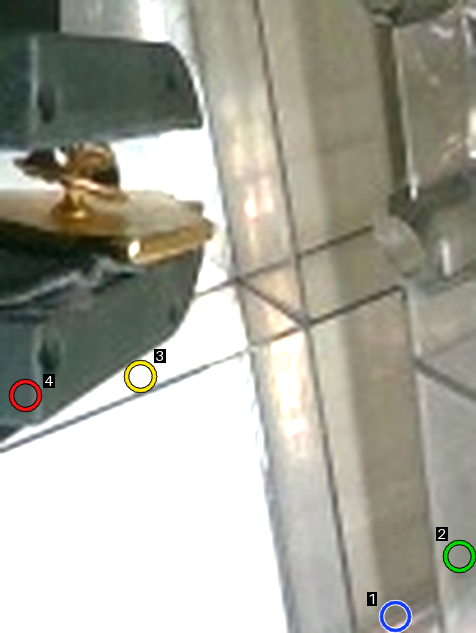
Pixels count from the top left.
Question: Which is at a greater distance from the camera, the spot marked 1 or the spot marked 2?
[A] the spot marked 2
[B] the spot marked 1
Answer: [B] the spot marked 1

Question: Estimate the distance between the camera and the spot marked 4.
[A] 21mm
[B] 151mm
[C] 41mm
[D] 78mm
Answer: [D] 78mm

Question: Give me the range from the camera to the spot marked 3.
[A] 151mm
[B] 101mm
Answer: [A] 151mm

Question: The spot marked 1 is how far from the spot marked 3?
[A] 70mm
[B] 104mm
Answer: [A] 70mm

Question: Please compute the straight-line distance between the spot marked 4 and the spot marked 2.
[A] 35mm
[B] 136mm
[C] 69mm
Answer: [C] 69mm

